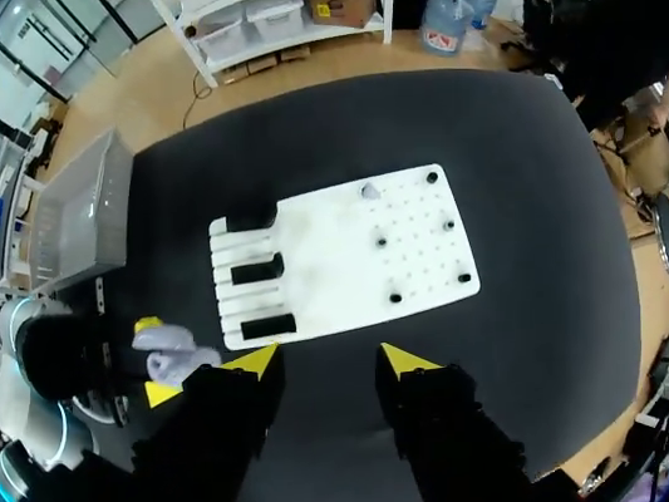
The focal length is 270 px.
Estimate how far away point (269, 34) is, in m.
1.066
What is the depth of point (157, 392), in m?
0.134
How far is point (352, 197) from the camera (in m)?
0.297
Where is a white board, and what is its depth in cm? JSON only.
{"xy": [360, 242], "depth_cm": 28.6}
